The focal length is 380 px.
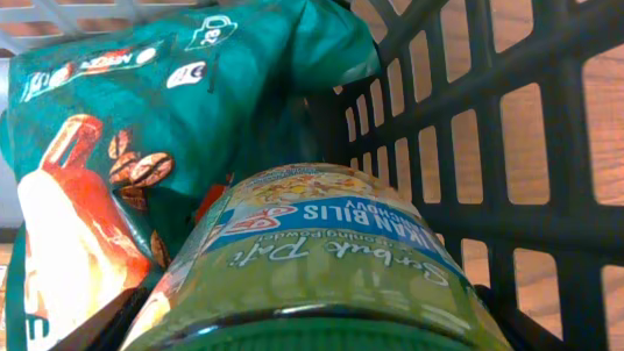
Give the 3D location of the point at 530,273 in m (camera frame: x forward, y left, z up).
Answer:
(0.276, -0.162, -0.073)

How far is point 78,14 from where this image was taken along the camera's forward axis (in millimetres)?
172

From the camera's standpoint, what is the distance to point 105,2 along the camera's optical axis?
0.165m

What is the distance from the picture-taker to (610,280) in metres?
0.280

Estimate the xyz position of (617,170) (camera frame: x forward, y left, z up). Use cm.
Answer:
(28.6, -23.6, 0.4)

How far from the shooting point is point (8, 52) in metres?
0.205

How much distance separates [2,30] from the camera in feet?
0.606

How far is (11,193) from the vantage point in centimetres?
23.1

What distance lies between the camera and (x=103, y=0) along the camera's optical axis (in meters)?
0.164

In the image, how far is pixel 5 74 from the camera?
8.76 inches

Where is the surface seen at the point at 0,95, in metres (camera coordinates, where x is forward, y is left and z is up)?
(0.228, 0.188, 0.048)

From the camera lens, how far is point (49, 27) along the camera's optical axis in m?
0.182
